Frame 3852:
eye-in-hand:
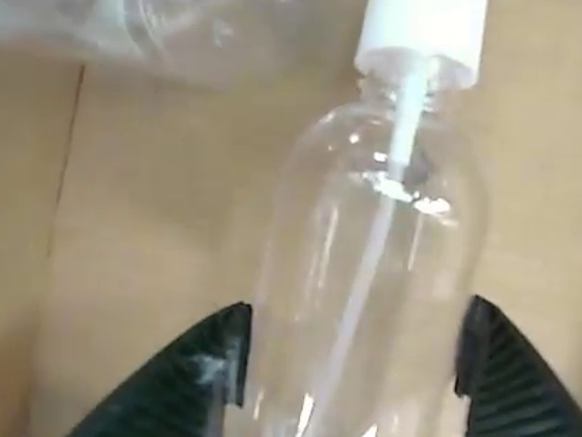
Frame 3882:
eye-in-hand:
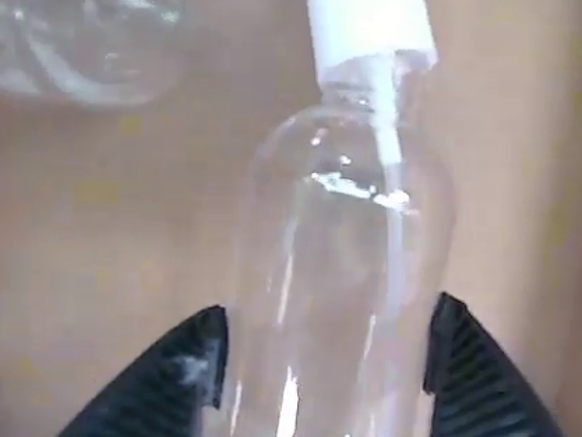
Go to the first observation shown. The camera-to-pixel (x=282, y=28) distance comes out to 5.3 in.
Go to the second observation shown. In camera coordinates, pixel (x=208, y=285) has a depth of 6.1 in.
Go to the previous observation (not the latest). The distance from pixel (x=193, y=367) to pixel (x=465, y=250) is 2.6 in.
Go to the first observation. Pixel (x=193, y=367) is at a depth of 4.1 in.
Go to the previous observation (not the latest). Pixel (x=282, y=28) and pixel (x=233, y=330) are 2.5 in apart.
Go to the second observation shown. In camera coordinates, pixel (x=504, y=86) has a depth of 5.6 in.
